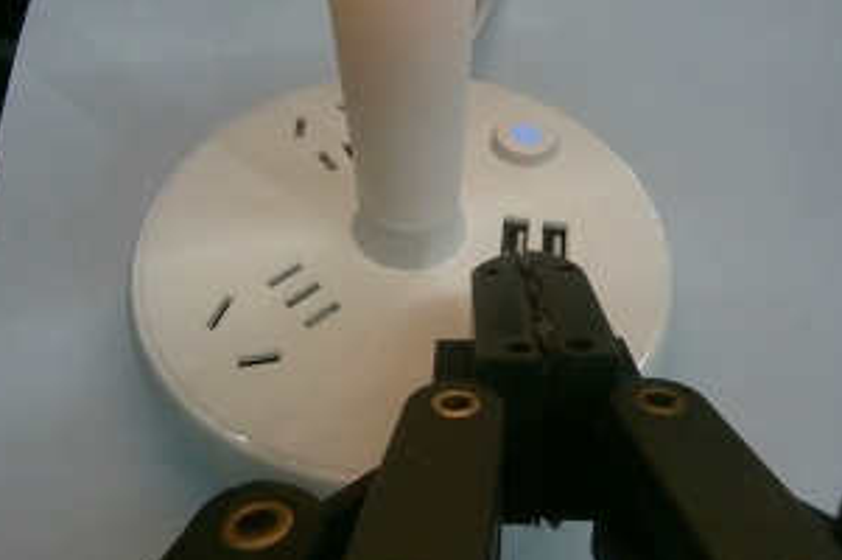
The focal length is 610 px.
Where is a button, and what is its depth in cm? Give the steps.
Position in the image: (524, 138)
Edges: (493, 142), (558, 142)
Span in pixels = 558 − 493 = 65 px
Actual span ≈ 1.6 cm
Distance = focal length × actual span ÷ span in pixels = 610 × 1.6 ÷ 65 = 15.0 cm
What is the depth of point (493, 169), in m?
0.141
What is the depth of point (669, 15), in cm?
24.5
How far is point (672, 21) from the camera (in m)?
0.242
